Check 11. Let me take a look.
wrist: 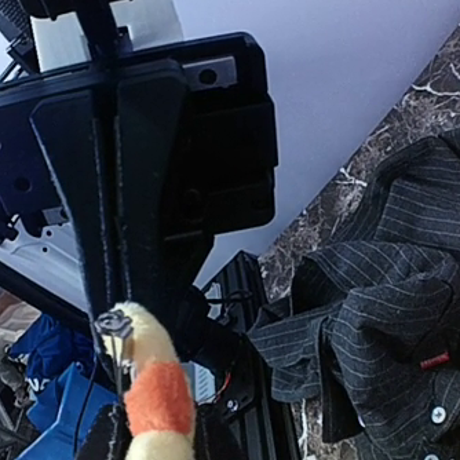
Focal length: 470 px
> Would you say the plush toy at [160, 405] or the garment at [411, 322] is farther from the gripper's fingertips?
the garment
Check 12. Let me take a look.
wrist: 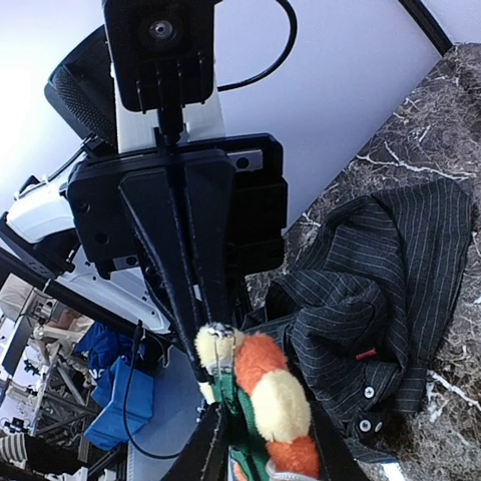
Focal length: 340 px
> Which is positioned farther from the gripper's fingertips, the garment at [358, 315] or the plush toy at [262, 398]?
the garment
